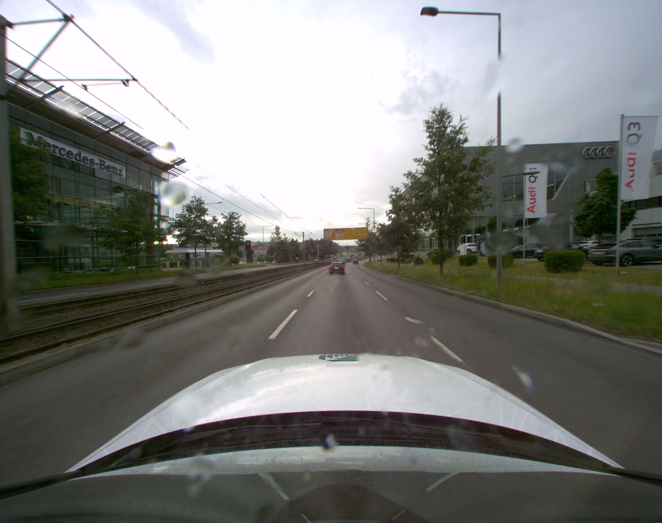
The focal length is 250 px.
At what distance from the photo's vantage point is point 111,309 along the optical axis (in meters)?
8.77

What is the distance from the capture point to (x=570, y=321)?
18.1 feet

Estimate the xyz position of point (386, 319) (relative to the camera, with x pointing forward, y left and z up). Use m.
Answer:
(6.45, -1.31, -1.54)

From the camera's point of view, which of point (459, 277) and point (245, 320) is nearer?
point (245, 320)

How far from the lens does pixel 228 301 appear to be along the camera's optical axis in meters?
9.50

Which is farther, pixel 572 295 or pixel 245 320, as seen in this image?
pixel 572 295

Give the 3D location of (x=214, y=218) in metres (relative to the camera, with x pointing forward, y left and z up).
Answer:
(38.95, 19.09, 6.36)

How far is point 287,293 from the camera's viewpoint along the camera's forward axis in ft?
39.1

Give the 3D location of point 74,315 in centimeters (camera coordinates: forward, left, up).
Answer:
(763, 804, -170)

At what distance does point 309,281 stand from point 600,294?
15.2 m

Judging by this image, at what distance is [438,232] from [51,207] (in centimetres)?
2779

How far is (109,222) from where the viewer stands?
77.6 feet

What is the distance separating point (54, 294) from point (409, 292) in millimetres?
20838

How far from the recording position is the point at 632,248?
1552 cm

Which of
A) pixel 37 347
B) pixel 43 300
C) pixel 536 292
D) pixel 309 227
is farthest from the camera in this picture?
pixel 309 227

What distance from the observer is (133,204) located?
86.5 ft

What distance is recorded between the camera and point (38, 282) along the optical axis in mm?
19398

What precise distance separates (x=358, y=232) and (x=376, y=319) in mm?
50209

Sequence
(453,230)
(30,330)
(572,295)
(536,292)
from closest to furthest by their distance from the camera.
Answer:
(30,330) < (572,295) < (536,292) < (453,230)

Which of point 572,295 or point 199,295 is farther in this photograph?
point 199,295

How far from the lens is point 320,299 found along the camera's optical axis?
9989 mm

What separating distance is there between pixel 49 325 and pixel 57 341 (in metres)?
1.62

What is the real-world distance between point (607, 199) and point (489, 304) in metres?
17.6
